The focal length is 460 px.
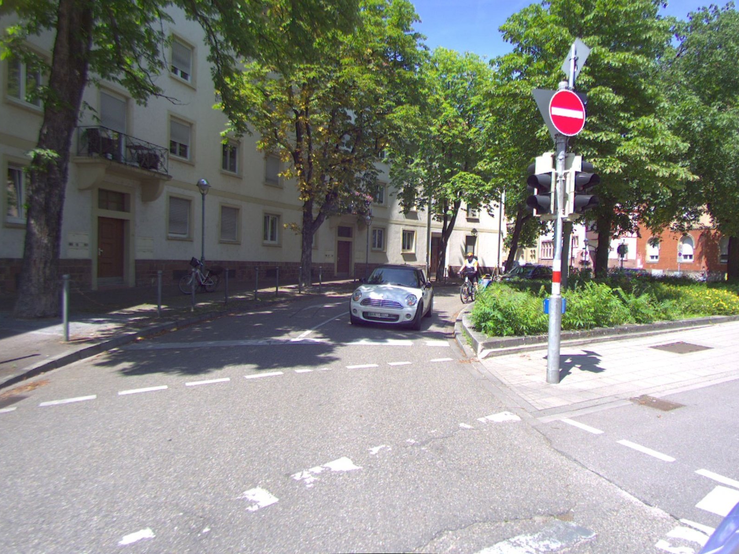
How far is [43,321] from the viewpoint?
28.8 ft

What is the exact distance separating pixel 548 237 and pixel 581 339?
6692cm

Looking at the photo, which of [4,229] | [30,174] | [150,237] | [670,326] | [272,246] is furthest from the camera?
[272,246]

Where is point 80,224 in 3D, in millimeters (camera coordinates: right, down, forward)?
(-8882, -1565, 14450)

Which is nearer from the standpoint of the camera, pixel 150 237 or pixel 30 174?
pixel 30 174

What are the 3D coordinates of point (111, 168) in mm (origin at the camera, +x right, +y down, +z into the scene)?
(-8366, -3396, 15195)

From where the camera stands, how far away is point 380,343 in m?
8.37

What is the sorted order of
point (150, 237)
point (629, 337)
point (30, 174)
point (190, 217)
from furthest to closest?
point (190, 217) > point (150, 237) > point (629, 337) > point (30, 174)

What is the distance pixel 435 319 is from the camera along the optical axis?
1217 cm

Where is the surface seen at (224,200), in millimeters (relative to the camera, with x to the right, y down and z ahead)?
(-6569, -3359, 21032)

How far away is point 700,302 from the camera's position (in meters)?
12.2

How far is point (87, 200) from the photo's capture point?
14711 millimetres

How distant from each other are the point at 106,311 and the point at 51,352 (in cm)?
402

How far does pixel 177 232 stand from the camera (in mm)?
18879

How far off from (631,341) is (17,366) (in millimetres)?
10222

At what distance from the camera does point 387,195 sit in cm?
3178

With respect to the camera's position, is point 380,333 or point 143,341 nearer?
point 143,341

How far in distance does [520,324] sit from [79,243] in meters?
13.3

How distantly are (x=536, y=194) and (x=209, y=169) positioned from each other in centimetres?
1726

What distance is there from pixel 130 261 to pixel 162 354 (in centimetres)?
1083

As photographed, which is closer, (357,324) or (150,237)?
(357,324)

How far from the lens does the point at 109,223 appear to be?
15.8 meters

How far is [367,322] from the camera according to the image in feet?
35.6
